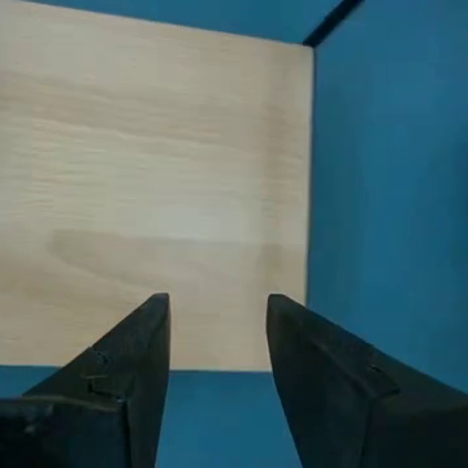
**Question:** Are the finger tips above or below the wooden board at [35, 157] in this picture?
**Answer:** Below.

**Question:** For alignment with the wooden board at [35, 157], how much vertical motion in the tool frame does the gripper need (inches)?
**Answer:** Up by 0.7 inches.

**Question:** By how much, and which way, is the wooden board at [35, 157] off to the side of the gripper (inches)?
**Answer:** Left by 3.5 inches.

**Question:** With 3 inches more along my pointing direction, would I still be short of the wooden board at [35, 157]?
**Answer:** Yes.

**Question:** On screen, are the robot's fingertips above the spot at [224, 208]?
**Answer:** No.

